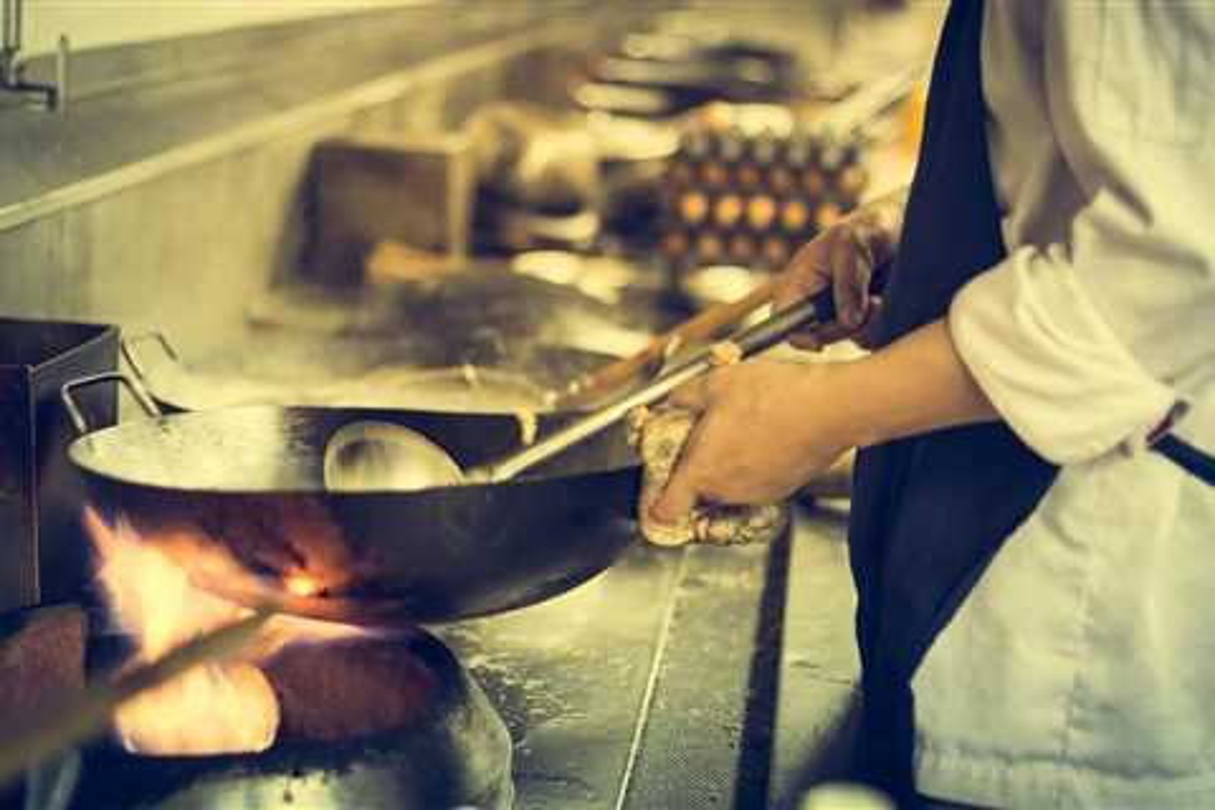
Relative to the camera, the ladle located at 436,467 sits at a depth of 184.6cm.
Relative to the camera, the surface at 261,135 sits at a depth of 283.0cm.
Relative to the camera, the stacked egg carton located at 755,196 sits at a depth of 323.7cm.
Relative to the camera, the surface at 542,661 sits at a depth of 197.7cm.
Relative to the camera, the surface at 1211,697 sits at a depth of 173.2cm.
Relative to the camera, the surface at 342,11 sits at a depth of 338.4cm.
